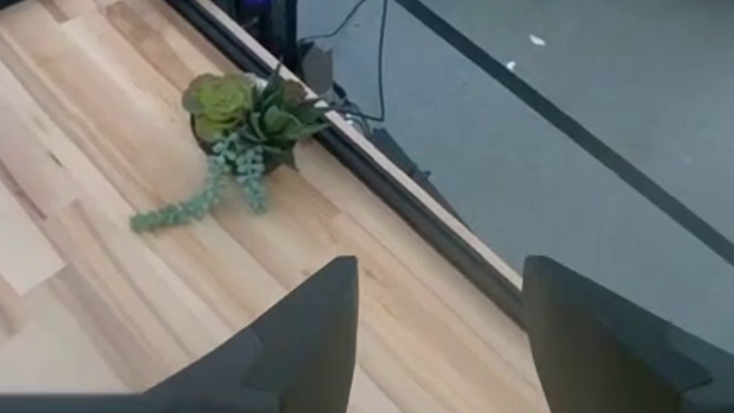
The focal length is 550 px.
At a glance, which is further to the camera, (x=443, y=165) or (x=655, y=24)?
(x=655, y=24)

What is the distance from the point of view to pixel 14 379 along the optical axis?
17.57 inches

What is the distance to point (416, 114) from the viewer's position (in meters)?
1.702

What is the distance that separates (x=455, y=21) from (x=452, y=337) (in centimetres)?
163.1

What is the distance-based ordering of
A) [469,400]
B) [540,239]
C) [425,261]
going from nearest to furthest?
[469,400], [425,261], [540,239]

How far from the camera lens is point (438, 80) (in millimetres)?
1778

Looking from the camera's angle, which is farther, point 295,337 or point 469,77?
point 469,77

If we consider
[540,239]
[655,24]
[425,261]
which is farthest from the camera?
[655,24]

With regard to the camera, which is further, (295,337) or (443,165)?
(443,165)

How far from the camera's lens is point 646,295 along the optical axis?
4.960ft

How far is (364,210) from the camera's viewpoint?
21.67 inches

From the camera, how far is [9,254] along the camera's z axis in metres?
0.490

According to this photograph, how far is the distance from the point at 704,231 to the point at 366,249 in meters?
1.514

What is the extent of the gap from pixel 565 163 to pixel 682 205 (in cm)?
39.2

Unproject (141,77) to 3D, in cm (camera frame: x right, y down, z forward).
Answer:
(-24.1, -13.9, 59.3)

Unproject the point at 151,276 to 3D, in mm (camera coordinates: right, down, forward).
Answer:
(-189, 61, 496)

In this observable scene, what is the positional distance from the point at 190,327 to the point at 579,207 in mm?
1388

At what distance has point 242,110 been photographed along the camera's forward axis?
48.8cm

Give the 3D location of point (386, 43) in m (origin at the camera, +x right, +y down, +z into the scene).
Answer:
(0.068, -0.553, 1.828)

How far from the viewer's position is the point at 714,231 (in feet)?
5.371

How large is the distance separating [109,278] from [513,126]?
145.0 cm

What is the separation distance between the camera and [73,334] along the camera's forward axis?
0.467 metres

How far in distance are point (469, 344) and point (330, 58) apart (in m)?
1.254
